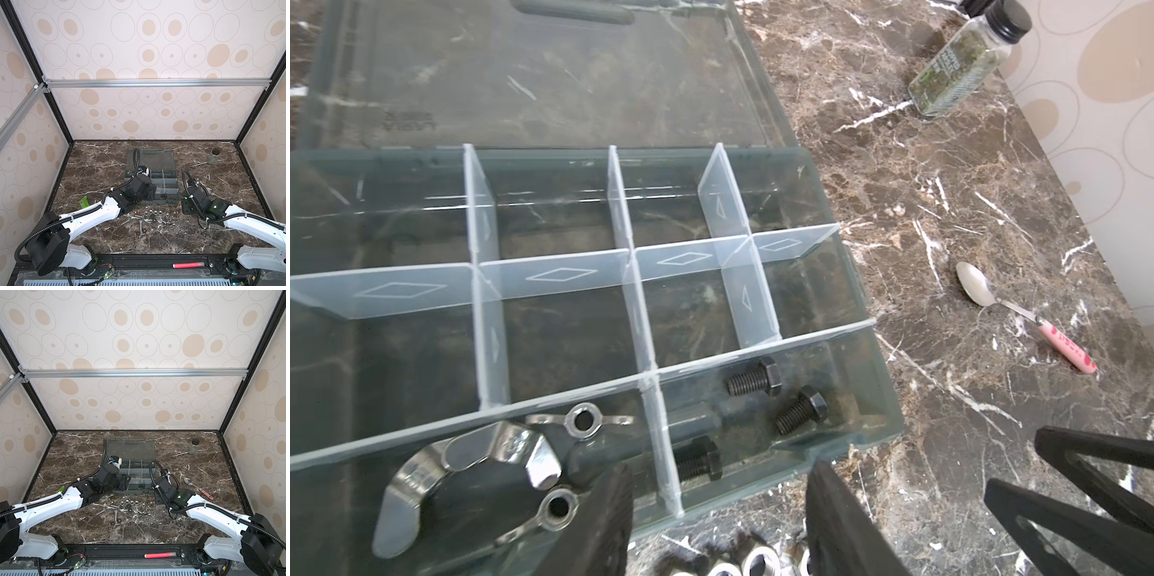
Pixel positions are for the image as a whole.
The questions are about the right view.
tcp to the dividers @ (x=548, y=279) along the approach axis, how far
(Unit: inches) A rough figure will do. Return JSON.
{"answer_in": 5}
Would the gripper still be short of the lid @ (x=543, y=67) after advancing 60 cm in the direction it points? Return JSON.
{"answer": false}
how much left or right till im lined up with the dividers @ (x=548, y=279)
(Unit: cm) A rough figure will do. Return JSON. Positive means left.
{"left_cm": 9}
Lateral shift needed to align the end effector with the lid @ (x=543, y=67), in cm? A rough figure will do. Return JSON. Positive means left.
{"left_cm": 13}
